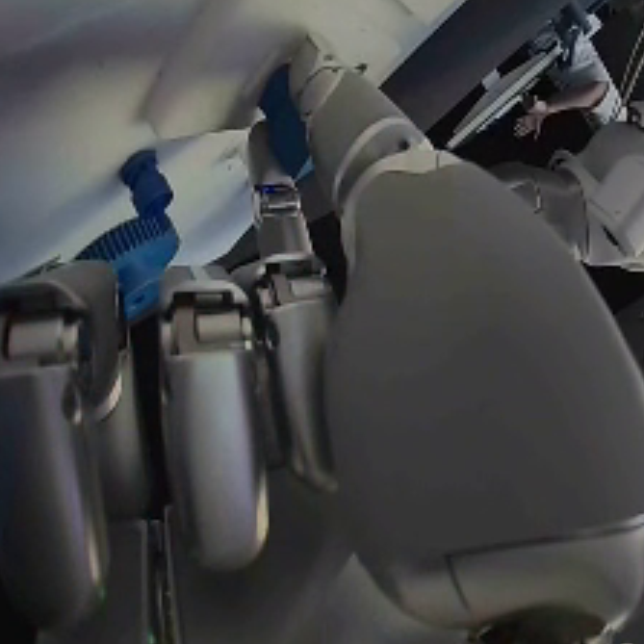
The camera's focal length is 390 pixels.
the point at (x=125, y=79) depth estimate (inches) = 3.3
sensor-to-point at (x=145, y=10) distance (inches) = 2.7
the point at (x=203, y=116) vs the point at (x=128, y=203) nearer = point at (x=203, y=116)
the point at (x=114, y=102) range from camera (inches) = 3.5
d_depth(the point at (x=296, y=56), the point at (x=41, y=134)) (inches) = 1.3
